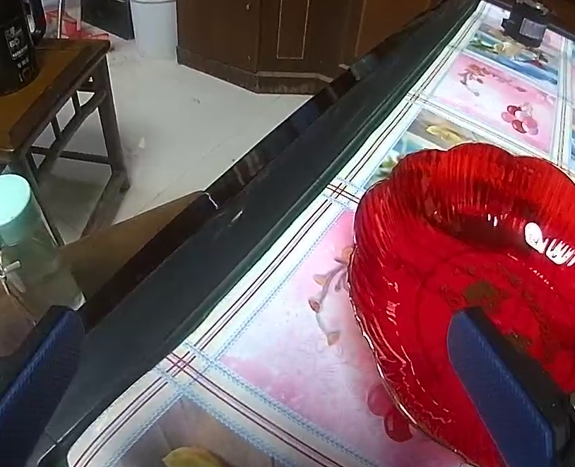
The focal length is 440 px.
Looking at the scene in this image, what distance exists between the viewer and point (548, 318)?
21.9 cm

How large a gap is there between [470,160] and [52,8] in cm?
248.6

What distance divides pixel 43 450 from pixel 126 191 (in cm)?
114.0

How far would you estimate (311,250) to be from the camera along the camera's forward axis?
0.239 metres

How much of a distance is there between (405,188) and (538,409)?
0.181 meters

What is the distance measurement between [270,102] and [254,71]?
0.131 m

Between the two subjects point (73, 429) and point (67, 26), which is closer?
point (73, 429)

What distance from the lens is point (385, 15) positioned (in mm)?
1268

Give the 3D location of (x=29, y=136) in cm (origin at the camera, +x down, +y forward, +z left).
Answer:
(-16.1, 65.3, 45.3)

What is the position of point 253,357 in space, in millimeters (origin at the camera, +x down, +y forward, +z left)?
(57, 195, 15)

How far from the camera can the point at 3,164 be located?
0.691 metres

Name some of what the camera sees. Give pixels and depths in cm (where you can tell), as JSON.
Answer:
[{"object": "wooden chair", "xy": [3, 121], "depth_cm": 66.3}, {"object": "large red glass plate", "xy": [512, 270]}]

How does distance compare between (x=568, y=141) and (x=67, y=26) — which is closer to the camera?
(x=568, y=141)

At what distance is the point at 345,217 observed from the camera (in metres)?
0.257

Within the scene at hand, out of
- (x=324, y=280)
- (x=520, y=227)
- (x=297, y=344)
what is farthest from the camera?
(x=520, y=227)

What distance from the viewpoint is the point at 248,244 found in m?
0.237

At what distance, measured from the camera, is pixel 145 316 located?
20.1 centimetres

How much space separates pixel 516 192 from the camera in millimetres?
248
